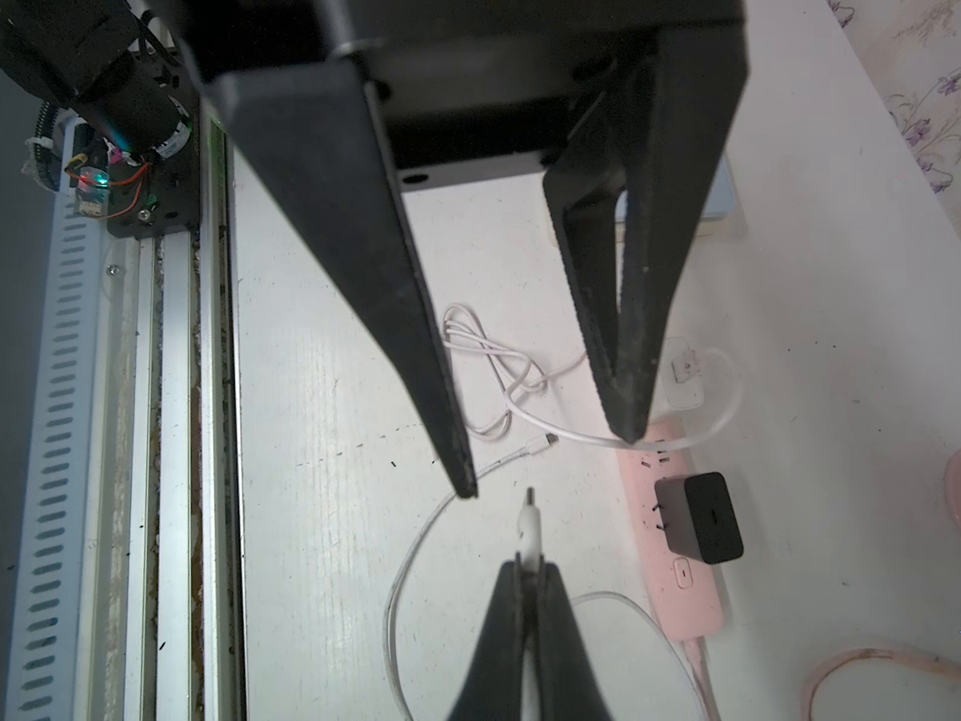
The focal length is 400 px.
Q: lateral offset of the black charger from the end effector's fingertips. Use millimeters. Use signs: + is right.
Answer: 104
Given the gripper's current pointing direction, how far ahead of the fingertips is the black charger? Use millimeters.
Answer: 118
